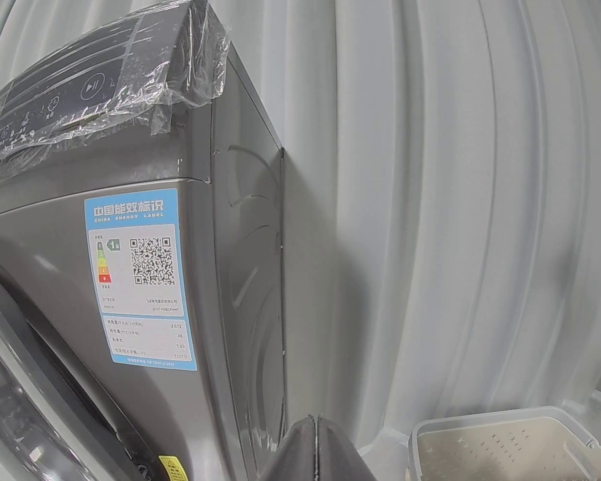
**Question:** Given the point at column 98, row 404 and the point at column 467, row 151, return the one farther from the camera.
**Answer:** point at column 467, row 151

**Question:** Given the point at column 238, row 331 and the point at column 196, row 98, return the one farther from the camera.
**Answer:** point at column 238, row 331

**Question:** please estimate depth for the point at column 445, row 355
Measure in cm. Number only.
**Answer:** 56

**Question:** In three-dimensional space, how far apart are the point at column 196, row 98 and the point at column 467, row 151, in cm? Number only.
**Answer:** 60

